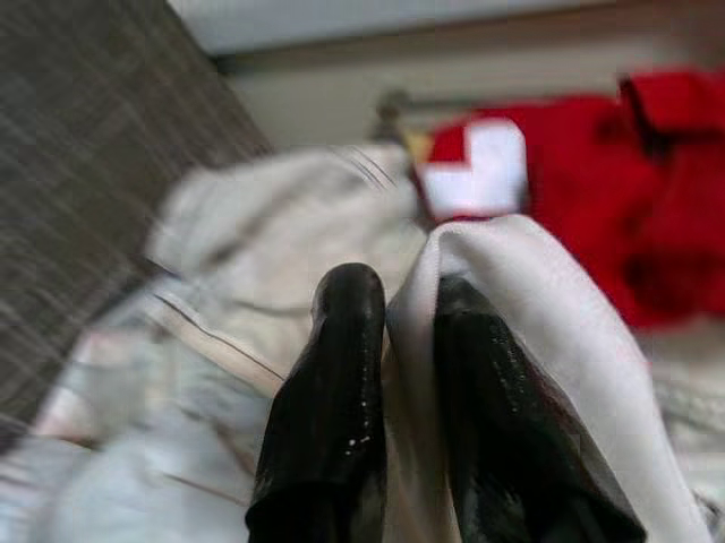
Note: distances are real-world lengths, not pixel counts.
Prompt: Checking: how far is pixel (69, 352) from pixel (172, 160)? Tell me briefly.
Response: About 152 mm.

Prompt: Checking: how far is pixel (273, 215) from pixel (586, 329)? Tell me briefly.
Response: About 155 mm.

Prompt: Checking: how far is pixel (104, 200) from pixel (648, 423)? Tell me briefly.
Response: About 330 mm.

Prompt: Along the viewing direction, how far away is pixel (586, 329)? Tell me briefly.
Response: Roughly 84 mm from the viewpoint.

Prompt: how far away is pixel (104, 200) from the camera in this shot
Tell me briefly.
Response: Its depth is about 309 mm.

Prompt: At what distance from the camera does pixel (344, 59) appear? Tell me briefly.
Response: Estimated at 341 mm.

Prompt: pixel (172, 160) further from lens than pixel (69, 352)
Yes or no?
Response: Yes.

